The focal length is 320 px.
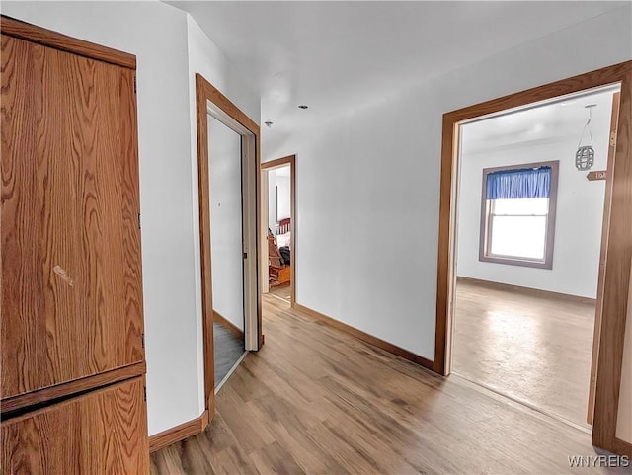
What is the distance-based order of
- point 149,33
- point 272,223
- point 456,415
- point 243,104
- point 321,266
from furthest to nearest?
point 272,223 → point 321,266 → point 243,104 → point 456,415 → point 149,33

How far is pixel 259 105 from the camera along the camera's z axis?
2973 millimetres

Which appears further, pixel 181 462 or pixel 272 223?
pixel 272 223

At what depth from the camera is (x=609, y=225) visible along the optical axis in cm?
174

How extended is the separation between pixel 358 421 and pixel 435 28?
8.12 ft

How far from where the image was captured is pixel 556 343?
3.31 meters

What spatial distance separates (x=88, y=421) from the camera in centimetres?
121

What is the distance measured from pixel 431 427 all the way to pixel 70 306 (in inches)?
81.2

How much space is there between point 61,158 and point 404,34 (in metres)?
1.92

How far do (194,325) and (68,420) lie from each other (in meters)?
0.76

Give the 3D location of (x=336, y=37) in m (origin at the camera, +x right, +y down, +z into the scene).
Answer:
(0.13, -1.24, 1.96)

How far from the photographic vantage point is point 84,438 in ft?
3.92

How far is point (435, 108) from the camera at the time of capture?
261cm

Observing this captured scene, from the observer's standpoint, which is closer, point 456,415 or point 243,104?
point 456,415

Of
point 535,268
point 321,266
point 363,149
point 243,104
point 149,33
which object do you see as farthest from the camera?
point 535,268

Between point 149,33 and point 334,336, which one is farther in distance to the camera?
point 334,336

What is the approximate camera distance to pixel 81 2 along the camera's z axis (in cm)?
143

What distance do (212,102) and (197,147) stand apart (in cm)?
38

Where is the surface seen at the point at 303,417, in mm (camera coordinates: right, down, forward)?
(-82, 1188, 2096)

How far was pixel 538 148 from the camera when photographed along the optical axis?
5.20m

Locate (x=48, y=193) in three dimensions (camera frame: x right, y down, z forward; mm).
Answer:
(-914, -152, 1085)

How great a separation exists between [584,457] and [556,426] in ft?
0.86

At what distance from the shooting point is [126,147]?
4.12 feet
